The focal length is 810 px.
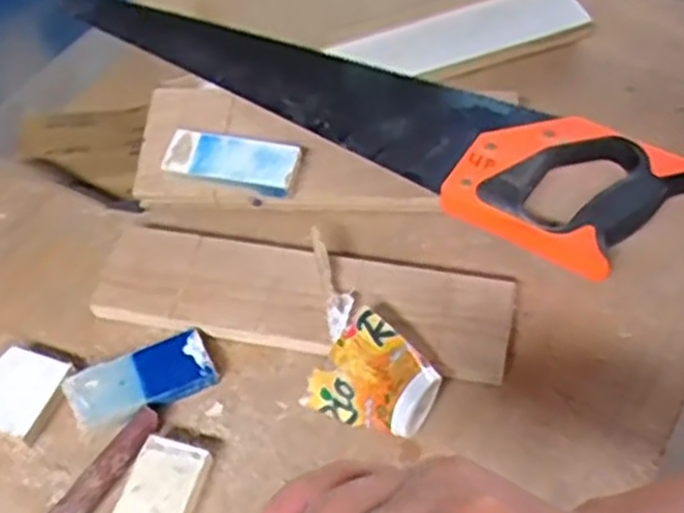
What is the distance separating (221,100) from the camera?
0.617 m

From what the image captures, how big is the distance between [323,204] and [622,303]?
21.8cm

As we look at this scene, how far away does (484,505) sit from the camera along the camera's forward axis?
9.31 inches

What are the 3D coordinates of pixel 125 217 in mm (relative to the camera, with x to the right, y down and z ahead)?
(-160, -29, 600)

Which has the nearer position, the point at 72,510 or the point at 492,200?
the point at 72,510

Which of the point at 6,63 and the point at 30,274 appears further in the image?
the point at 6,63

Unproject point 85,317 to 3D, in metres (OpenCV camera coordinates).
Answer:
(-0.177, 0.042, 0.562)

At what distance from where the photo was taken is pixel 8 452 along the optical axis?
0.506m

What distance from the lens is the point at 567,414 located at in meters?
0.496

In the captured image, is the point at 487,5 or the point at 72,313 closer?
the point at 72,313

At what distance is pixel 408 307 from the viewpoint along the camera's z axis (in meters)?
0.528

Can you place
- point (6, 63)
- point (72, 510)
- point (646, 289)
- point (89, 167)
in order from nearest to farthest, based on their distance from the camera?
point (72, 510), point (646, 289), point (89, 167), point (6, 63)

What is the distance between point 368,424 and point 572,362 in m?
0.139

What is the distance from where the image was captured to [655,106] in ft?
2.116

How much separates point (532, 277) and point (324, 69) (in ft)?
0.769

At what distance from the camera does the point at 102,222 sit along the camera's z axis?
1.961 feet

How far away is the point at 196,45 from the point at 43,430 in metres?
0.325

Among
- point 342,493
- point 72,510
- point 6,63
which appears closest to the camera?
point 342,493

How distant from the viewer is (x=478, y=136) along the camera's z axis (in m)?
0.568

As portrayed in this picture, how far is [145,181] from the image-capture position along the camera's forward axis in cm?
58.4

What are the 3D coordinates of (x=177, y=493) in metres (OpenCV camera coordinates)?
(-0.095, 0.137, 0.469)

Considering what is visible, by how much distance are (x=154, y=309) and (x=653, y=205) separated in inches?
13.49

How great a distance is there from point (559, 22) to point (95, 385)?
0.474 m
